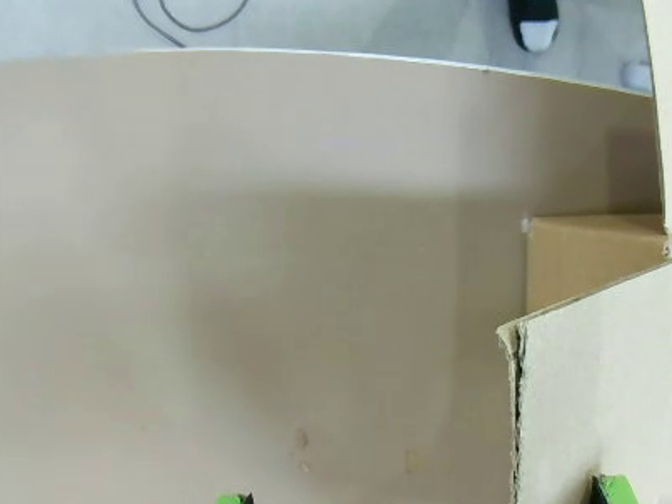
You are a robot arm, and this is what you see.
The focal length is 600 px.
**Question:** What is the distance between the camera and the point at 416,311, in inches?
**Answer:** 10.8 in or so.

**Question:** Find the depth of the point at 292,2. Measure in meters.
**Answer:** I'd say 1.096 m.

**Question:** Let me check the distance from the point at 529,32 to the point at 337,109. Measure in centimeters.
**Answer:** Around 107.2 cm.

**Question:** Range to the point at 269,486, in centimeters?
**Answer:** Close to 26.8 cm.

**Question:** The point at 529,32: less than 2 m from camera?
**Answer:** Yes.

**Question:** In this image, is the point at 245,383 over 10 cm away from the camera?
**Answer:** Yes.

